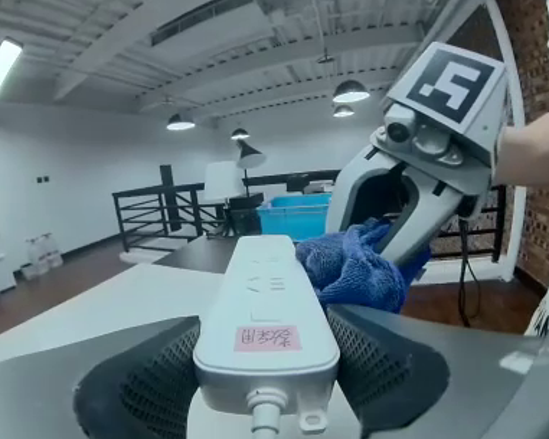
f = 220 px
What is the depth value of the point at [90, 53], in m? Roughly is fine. about 1.68 m
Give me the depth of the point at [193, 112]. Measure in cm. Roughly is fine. about 472 cm
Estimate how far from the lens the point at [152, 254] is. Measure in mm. about 2551 mm
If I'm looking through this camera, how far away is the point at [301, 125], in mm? about 4716 mm
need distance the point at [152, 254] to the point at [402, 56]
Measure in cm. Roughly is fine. about 532 cm
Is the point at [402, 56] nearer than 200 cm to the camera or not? nope
